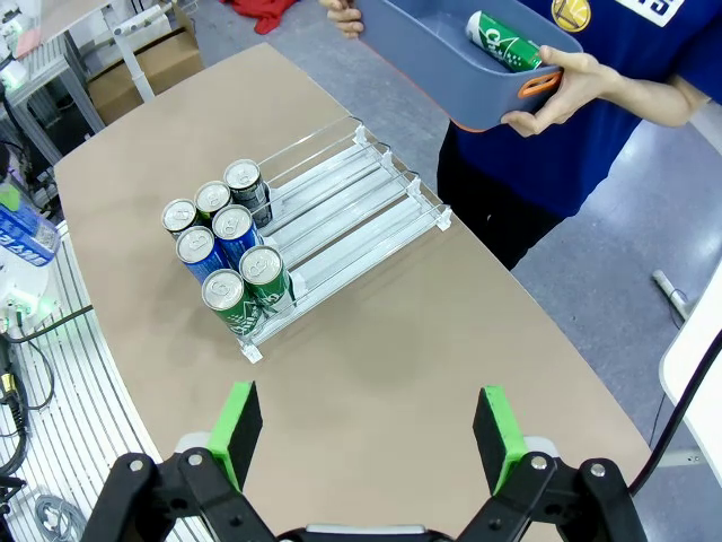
How far is the spot at column 284, row 291 from the spot at column 336, row 464 (centimeters)? No need to be exact. Reply in plain English.
Answer:
Approximately 24 centimeters.
Looking at this photo, is the spot at column 564, row 260 farther from the camera than the spot at column 284, row 291? (Y/N)
Answer:
Y.
So how far away from us is the spot at column 192, row 391 in this picture (centimeters)? No need to be exact. Reply in plain English.
Answer:
I'd estimate 54 centimeters.
Judging from the image, how far is the spot at column 564, row 260 from the spot at column 192, row 391 (centimeters)? No need to be exact. Reply in plain English.
Answer:
157 centimeters or so.
